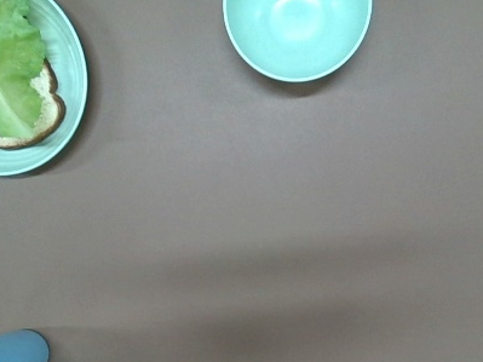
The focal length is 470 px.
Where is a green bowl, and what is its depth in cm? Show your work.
Location: (297, 7)
Edge pixels: (224, 17), (369, 17)
Size in the image = 369 - 224 = 145 px
Actual size ≈ 13.5 cm
Depth = focal length × actual size / size in the image = 470 × 13.5 / 145 = 43.8 cm
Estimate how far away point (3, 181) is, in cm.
51.4
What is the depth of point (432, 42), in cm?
47.6
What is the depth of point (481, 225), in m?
0.509
